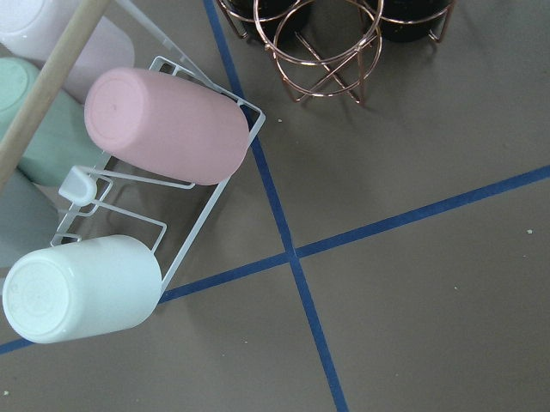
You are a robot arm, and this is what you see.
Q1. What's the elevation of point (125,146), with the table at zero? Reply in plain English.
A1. Point (125,146) is 6.0 in above the table.

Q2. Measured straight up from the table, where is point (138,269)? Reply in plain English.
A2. Point (138,269) is 4.1 in above the table.

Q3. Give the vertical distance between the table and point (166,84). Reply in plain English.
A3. Relative to the table, the height of point (166,84) is 5.6 in.

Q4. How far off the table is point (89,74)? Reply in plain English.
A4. Point (89,74) is 4.3 in above the table.

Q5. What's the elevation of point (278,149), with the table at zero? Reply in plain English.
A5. Measured up from the table, point (278,149) is at 0.0 in.

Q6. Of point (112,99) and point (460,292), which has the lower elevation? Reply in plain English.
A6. The one that's lower is point (460,292).

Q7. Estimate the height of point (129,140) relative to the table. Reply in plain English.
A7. Point (129,140) is 6.1 in above the table.

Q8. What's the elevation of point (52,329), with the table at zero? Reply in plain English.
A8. Point (52,329) is 6.4 in above the table.

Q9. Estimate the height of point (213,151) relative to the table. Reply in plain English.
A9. Point (213,151) is 3.9 in above the table.

